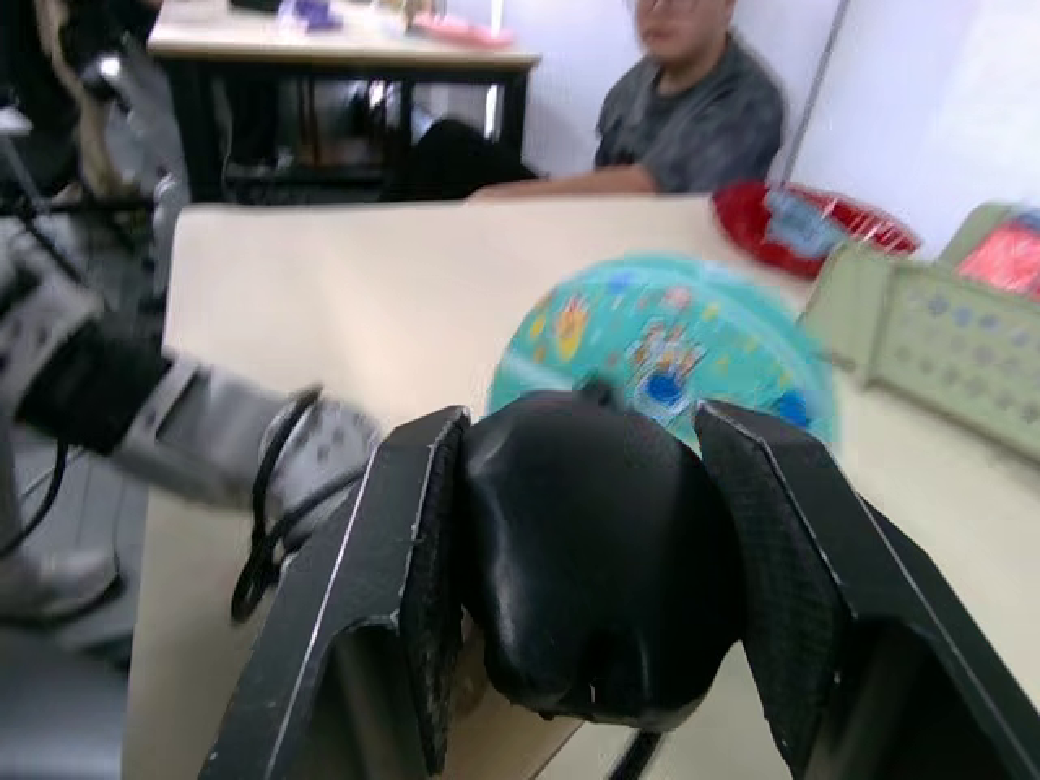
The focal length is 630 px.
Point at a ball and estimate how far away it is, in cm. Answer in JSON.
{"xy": [673, 329], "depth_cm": 26.5}
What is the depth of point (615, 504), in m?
0.076
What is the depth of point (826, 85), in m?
0.871
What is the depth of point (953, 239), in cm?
63.3
